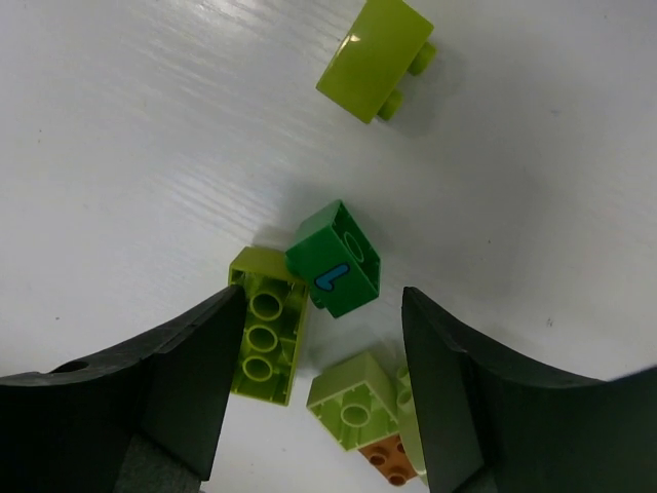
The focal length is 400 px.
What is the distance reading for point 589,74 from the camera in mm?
133

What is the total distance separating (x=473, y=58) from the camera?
0.136 m

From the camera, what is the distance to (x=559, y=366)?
17.7 cm

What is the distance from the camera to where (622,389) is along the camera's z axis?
0.122 feet

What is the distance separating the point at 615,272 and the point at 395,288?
87 millimetres

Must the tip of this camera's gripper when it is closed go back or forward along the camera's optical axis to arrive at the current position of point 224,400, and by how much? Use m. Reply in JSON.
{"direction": "back", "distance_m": 0.029}

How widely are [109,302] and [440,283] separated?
0.157 m

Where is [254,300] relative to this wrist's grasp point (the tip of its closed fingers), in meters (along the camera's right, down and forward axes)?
(-0.027, 0.003, 0.009)

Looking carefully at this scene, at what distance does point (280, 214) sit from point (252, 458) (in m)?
0.147

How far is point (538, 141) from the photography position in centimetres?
14.3

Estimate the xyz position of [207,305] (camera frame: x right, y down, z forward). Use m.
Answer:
(-0.038, 0.018, 0.119)

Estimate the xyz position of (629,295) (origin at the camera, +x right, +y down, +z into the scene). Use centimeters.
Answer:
(11.8, 2.1, 16.1)

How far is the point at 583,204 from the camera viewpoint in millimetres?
150

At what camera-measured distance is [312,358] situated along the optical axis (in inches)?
7.57

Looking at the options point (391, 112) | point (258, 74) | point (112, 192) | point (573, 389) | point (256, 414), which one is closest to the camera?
point (573, 389)

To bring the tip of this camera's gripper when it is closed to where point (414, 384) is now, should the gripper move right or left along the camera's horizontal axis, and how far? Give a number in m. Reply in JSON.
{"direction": "right", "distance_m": 0.029}

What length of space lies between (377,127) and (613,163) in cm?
8.6

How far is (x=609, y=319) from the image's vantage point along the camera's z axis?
16.6 centimetres

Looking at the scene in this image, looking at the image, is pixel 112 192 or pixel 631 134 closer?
pixel 631 134

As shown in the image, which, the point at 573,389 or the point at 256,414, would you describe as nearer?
the point at 573,389

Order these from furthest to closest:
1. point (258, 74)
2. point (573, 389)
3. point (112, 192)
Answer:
point (112, 192) > point (258, 74) > point (573, 389)

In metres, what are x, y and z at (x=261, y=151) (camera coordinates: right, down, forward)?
(-0.030, -0.036, 0.157)

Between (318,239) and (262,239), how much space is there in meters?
0.045

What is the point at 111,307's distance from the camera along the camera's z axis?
0.196m

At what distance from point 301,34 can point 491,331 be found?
141 mm

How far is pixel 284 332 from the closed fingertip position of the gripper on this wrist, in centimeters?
3.0

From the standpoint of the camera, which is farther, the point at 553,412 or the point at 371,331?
the point at 371,331
